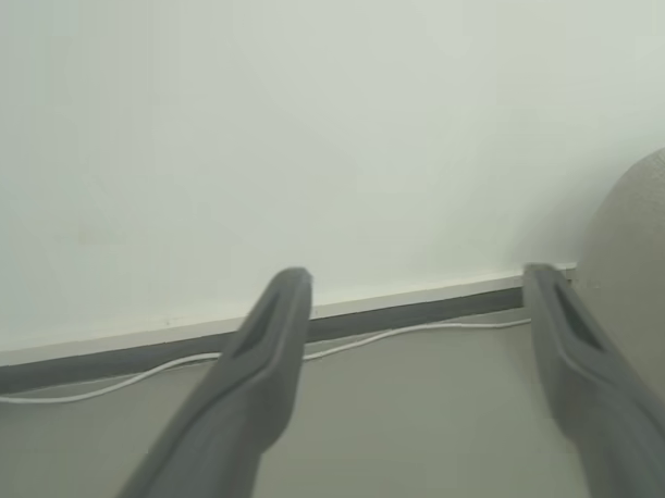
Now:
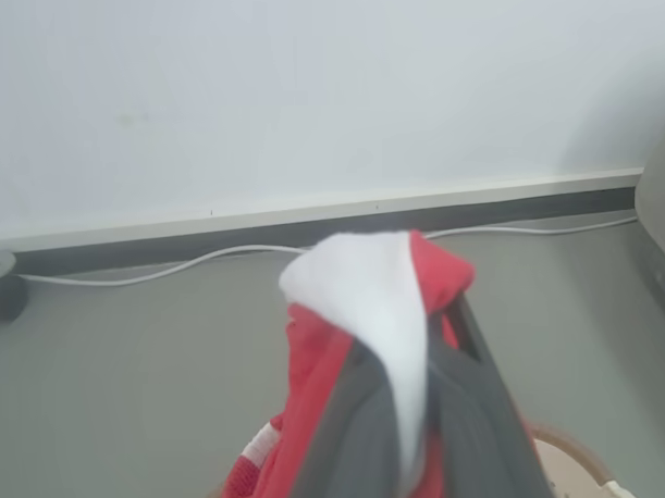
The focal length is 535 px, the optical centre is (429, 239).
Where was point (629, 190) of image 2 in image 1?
[566, 284]
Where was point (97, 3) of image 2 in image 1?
[66, 135]
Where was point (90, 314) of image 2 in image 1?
[39, 433]
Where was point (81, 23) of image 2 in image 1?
[49, 152]
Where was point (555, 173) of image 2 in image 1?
[498, 270]
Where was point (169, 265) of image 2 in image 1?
[122, 378]
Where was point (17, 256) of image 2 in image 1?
out of view
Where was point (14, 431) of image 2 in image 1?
out of view
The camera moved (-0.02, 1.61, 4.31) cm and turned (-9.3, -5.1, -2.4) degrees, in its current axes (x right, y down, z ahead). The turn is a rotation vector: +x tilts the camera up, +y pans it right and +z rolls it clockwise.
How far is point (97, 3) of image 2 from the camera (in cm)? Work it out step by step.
In image 1: (66, 135)
Lens distortion: too large to triangulate
Estimated depth ≈ 49.1 cm
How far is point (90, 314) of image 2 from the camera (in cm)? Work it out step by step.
In image 1: (39, 433)
Lens distortion: too large to triangulate
Estimated depth ≈ 64.8 cm
